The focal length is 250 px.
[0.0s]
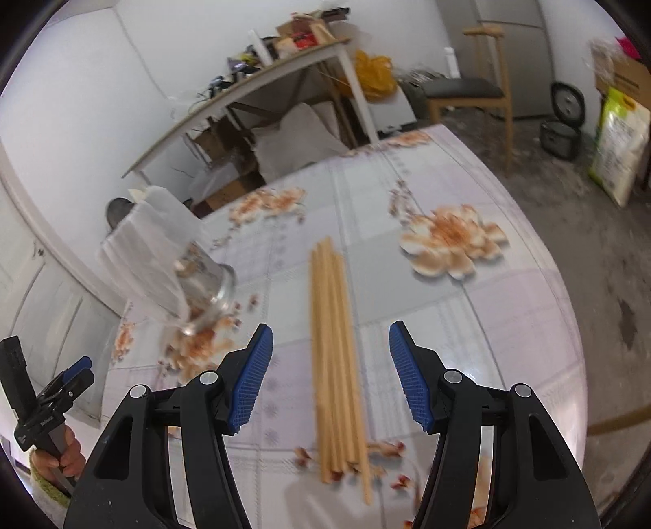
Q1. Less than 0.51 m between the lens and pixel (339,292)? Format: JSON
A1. {"value": true}

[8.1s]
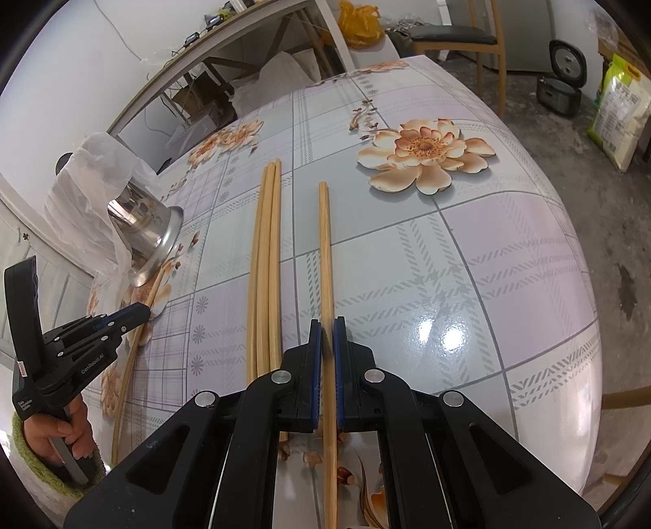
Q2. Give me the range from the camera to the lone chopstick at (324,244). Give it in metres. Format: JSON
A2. {"value_m": 0.155}

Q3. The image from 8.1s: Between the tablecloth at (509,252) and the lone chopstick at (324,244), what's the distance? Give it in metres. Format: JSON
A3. {"value_m": 0.110}

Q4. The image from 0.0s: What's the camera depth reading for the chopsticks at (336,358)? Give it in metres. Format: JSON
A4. {"value_m": 0.192}

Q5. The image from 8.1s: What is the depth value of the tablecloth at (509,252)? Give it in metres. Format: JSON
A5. {"value_m": 0.111}

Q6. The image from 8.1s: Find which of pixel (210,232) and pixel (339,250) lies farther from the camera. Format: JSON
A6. {"value": "pixel (210,232)"}

